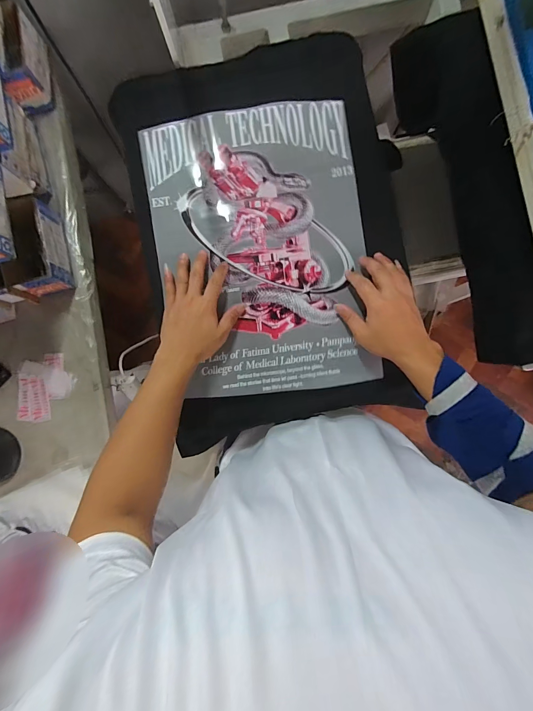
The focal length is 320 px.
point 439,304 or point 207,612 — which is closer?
point 207,612

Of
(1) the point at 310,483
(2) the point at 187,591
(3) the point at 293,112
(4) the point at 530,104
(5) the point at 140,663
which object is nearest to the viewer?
(5) the point at 140,663

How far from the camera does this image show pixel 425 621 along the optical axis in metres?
0.168

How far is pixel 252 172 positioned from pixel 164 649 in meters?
0.568

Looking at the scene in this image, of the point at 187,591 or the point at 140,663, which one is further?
the point at 187,591

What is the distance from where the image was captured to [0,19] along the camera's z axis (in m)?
0.594

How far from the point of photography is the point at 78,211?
685 millimetres

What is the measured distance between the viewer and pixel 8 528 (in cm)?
64.8

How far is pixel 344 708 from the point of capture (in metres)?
0.141

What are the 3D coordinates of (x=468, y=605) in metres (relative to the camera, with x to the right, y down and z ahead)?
(0.107, 0.132, 0.171)

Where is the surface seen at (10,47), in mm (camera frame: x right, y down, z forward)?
(-492, -592, 623)

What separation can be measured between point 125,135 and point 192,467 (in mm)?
789

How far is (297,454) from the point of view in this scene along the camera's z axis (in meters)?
0.368

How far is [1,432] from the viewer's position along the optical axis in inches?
25.94

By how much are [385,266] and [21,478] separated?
787 millimetres

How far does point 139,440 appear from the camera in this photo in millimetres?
386

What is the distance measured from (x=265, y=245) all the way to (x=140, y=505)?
40.0 cm

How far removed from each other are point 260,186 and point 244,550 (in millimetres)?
502

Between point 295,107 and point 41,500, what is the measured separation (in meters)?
0.840

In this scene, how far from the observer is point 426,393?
41.5cm

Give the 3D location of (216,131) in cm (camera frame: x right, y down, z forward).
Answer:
(-8.0, -36.2, 52.3)

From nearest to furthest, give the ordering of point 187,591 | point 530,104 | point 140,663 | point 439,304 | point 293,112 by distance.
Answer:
1. point 140,663
2. point 187,591
3. point 530,104
4. point 293,112
5. point 439,304
